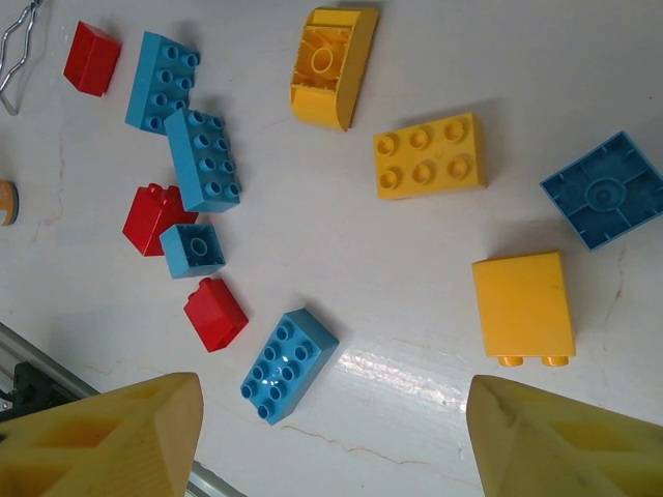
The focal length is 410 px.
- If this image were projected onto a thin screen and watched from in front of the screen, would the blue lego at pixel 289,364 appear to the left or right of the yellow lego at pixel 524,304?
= left
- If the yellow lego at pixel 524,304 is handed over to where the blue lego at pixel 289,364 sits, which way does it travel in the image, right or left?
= left
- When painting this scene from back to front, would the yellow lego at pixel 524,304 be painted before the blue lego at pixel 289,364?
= no
